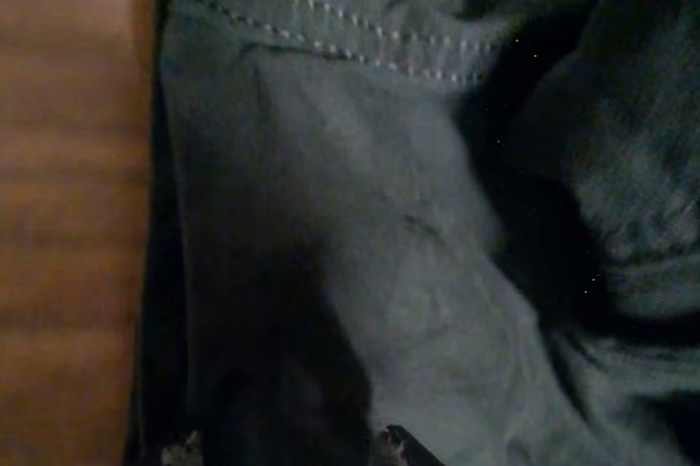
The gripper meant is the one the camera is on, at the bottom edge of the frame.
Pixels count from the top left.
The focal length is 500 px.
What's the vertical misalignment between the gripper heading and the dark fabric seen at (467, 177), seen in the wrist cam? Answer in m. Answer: up: 0.041 m
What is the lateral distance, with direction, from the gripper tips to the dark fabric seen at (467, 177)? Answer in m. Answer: right: 0.043 m
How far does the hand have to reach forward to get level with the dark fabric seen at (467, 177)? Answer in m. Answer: 0.046 m
